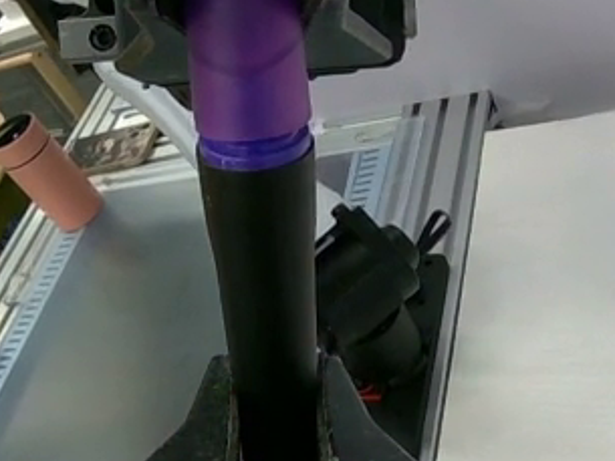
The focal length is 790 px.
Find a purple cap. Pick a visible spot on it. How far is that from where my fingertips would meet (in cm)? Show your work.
Where the fingertips would meet: at (286, 377), depth ~ 14.9 cm
Purple cap: at (249, 75), depth ~ 9.7 cm
Forward = object depth - fingertip depth = 9.7 - 14.9 = -5.2 cm
Right of the fingertips ~ -0.4 cm
Down from the fingertips ~ -4.4 cm
Total distance = sqrt(forward**2 + right**2 + down**2) = sqrt((-5.2)**2 + (-0.4)**2 + (-4.4)**2) = 6.8 cm
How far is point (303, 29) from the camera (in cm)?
9.8
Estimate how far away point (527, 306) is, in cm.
59.6
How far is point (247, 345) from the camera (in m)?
0.118
